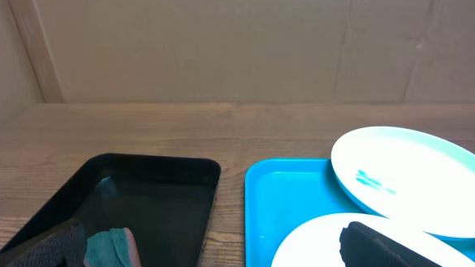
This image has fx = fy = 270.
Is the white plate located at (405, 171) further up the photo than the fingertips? yes
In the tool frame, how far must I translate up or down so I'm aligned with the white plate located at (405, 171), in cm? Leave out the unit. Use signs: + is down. 12.0
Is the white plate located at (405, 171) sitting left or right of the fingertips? right
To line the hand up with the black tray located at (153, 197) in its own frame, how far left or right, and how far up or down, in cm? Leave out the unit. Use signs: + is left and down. 8.1, 14.9
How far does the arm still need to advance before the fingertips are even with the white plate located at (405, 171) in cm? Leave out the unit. 22.5
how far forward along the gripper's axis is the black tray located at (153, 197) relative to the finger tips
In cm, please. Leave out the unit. 20.9
